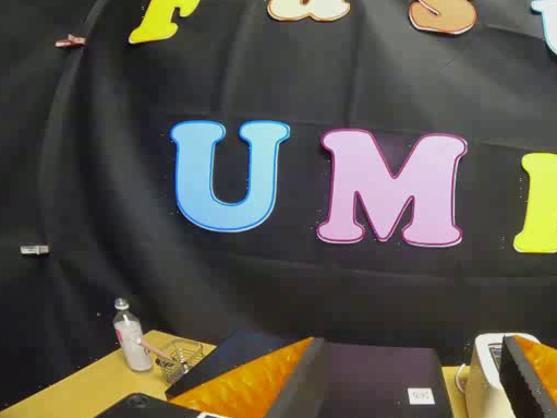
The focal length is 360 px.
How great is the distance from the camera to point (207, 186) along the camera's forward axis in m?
0.917

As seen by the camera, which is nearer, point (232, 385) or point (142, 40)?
point (232, 385)

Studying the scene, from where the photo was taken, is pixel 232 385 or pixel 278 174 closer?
pixel 232 385

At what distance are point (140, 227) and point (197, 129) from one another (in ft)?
1.115

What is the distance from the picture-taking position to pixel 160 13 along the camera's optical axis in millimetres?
974

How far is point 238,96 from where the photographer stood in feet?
2.986

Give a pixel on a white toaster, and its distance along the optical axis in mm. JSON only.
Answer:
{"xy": [492, 390], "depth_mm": 379}

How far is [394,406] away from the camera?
33.1 centimetres

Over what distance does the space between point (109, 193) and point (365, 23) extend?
35.25 inches

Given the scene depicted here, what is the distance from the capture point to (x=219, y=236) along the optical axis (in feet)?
2.991

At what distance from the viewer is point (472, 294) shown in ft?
2.586

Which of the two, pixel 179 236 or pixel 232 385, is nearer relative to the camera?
pixel 232 385

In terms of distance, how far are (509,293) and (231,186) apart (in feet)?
2.595

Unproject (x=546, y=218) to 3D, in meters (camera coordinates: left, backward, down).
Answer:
(-0.693, -0.745, 0.037)

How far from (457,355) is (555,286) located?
0.357 metres

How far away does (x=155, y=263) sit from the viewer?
950 mm

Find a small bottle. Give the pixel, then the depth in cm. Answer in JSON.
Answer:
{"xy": [130, 334], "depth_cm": 68.5}

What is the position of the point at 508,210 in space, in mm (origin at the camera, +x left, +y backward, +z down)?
(-576, -769, 7)

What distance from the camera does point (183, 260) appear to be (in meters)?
0.933

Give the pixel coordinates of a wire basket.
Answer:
[179,355]
